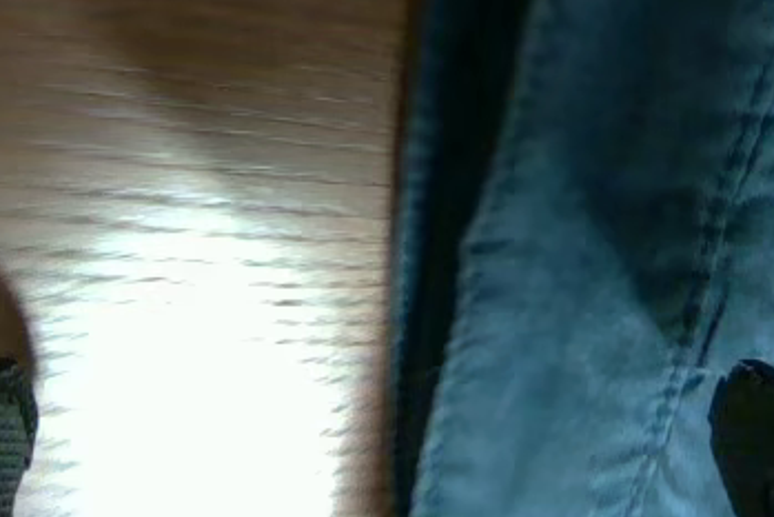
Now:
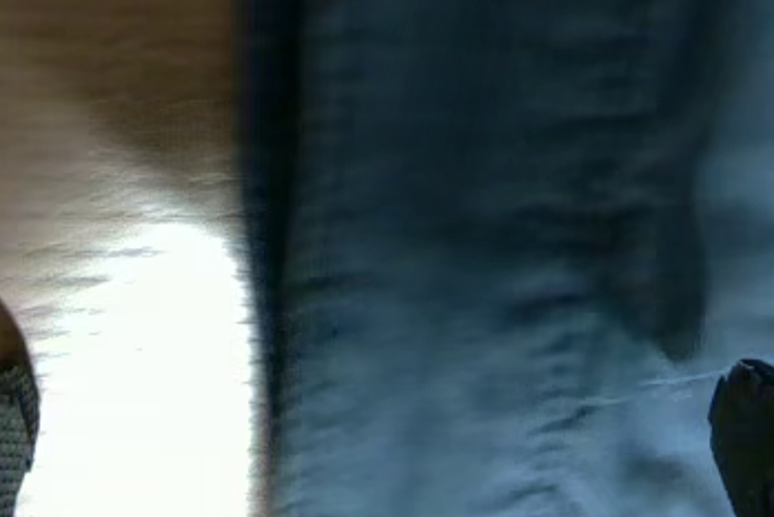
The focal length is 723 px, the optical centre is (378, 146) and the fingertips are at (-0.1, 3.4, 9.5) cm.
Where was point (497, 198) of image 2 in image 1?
[646, 180]
